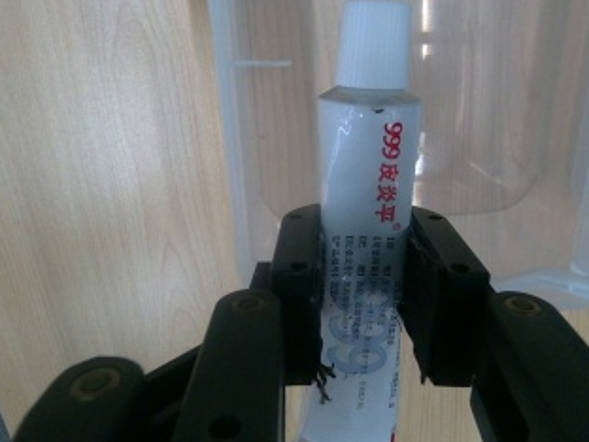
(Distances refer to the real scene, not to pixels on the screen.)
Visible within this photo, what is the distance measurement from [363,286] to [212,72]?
16.9 centimetres

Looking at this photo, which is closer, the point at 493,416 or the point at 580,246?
the point at 493,416

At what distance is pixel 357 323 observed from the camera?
9.3 cm

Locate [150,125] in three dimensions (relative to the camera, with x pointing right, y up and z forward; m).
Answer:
(-0.078, 0.052, 0.227)

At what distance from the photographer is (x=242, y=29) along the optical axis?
214mm

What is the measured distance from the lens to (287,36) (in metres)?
0.216

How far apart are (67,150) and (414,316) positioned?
0.700ft

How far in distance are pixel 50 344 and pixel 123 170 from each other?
12.6 cm

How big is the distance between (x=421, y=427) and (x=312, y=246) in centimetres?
30.1

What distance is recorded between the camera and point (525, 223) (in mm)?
264

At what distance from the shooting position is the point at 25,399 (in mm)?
279

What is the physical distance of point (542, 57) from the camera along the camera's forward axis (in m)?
0.227

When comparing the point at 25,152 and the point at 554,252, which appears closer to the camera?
the point at 25,152

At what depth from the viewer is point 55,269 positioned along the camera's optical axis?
0.251 m

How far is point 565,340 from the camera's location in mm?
60

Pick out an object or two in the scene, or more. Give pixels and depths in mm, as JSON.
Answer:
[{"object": "white tube", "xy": [369, 186], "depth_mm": 85}]

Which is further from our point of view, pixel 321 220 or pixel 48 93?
pixel 48 93

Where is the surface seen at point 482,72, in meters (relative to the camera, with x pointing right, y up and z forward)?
(0.108, 0.085, 0.228)
